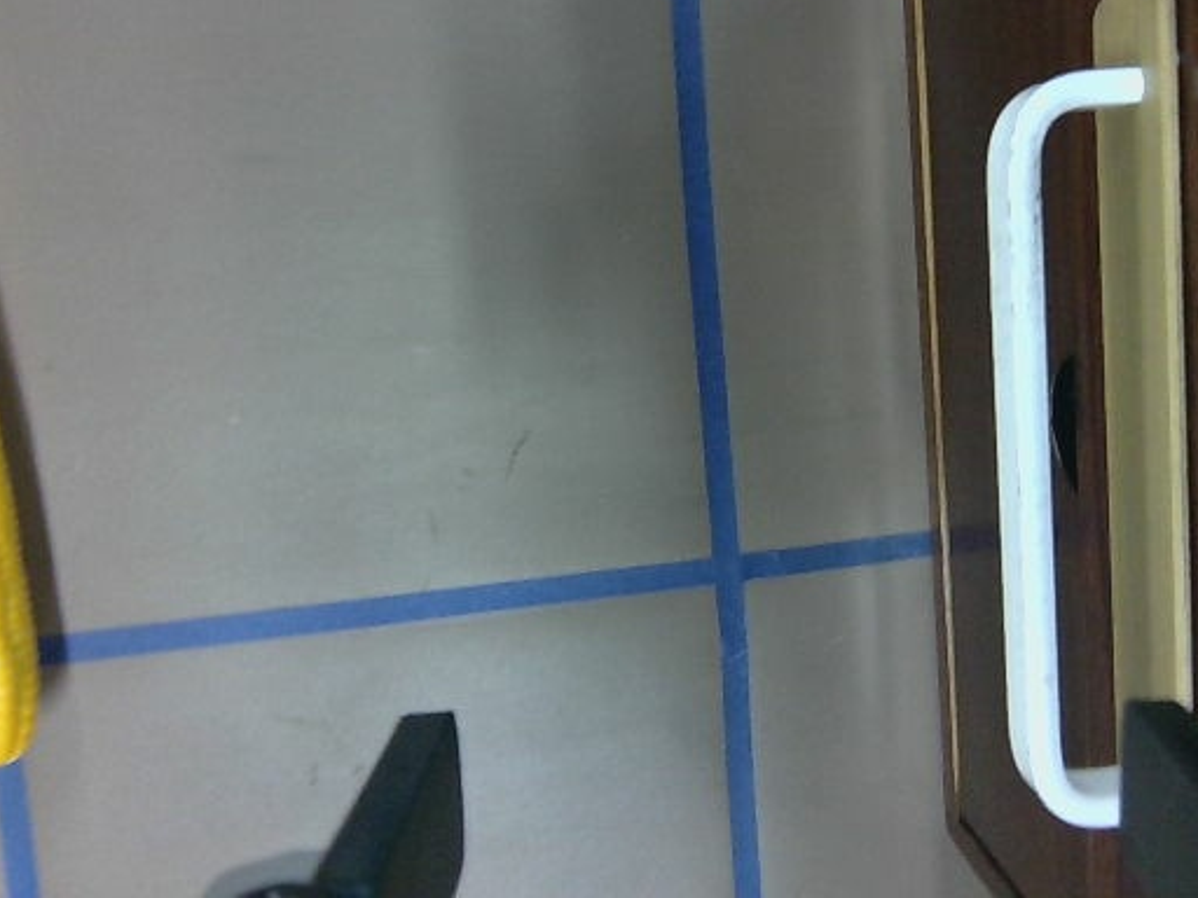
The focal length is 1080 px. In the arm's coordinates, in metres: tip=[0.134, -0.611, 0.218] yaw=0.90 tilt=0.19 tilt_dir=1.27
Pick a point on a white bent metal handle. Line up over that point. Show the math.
White bent metal handle: at (1079, 798)
Going straight down, the gripper lands at: (625, 480)
Offset right in the image ≈ 0.084 m
Offset up in the image ≈ -0.050 m
Image right, in the arm's axes = (cos(yaw), sin(yaw)) = (cos(0.90), sin(0.90)) = (0.622, 0.783)
Image up, in the arm's axes = (-sin(yaw), cos(yaw)) = (-0.783, 0.622)
Move = offset right * image right + offset up * image up = 0.084 * (0.622, 0.783) + (-0.050) * (-0.783, 0.622) = (0.091, 0.035) m
Target = tip + move = (0.134, -0.611) + (0.091, 0.035) = (0.225, -0.576) m
Distance to move = sqrt(0.091^2 + 0.035^2) = 0.097 m
Lined up to begin with (within 0.02 m)? 0.097 >= 0.02, so no
